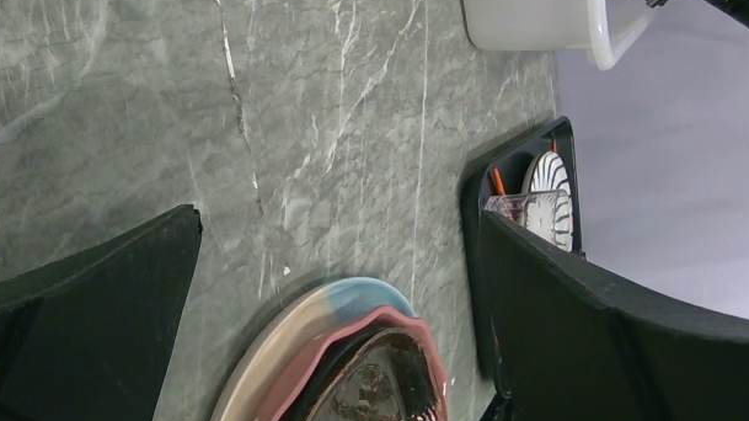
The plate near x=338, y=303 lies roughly 0.160 m from the fingertips.
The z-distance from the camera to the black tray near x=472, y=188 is 0.443 m.
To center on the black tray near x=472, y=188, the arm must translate right.
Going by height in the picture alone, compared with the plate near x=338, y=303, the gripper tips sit higher.
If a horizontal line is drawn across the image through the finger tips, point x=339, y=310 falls below it.
